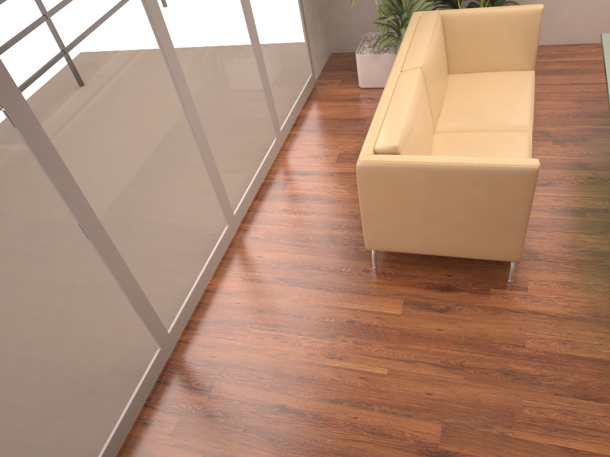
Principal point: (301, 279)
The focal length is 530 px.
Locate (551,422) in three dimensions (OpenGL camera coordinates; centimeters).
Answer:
(115, -65, -241)

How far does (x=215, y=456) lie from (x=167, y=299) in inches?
35.9

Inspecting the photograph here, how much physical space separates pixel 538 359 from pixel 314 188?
197 cm

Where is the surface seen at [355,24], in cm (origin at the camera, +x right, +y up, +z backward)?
(52, 244, -501)

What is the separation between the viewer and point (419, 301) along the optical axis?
3.00m

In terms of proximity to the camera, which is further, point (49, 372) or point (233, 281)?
point (233, 281)

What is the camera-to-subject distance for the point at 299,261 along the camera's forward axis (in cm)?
339

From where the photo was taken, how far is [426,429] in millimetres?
2489

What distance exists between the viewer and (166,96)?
2768 millimetres

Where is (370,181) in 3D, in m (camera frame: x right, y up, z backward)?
(0.36, 0.51, -2.73)

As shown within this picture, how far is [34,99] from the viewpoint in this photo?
1991mm

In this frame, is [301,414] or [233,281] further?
[233,281]

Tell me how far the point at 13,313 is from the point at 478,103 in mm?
3003

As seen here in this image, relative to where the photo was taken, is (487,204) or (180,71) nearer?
(487,204)

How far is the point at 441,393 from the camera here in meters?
2.60

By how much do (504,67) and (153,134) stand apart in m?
2.54

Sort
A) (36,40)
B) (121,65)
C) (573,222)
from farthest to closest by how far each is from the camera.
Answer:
1. (573,222)
2. (121,65)
3. (36,40)

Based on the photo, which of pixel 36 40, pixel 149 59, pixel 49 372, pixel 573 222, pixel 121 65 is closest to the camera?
pixel 36 40

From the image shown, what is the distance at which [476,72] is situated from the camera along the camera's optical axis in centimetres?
380

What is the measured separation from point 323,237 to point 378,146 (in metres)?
0.95

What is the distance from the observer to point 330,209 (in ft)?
12.1

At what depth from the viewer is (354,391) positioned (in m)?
2.69

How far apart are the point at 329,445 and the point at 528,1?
4.09m
